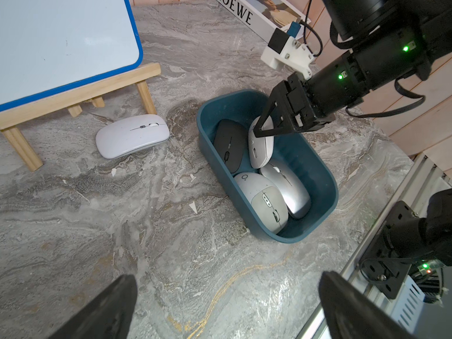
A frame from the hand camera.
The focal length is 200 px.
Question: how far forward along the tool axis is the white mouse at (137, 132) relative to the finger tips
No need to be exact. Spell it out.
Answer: Twenty-three centimetres.

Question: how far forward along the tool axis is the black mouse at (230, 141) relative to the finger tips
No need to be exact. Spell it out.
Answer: Twenty-seven centimetres.

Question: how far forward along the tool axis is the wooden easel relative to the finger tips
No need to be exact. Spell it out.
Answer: Fourteen centimetres.

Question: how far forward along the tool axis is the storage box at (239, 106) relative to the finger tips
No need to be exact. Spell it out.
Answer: Thirty-two centimetres.

